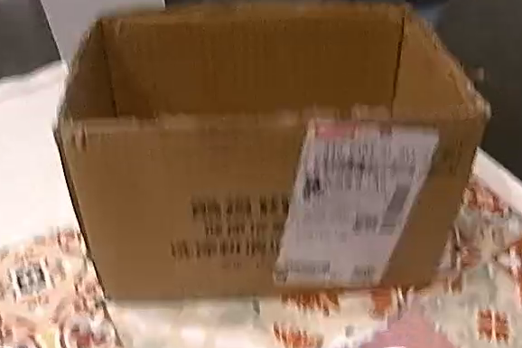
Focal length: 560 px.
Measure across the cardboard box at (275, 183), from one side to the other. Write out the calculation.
True size ≈ 19.8 cm
Edges: (265, 3), (281, 290)
Size in the image = √((281 - 265)² + (290 - 3)²) = 287 px
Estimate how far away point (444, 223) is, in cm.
31.7
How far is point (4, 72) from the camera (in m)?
0.644
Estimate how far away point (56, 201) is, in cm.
46.2
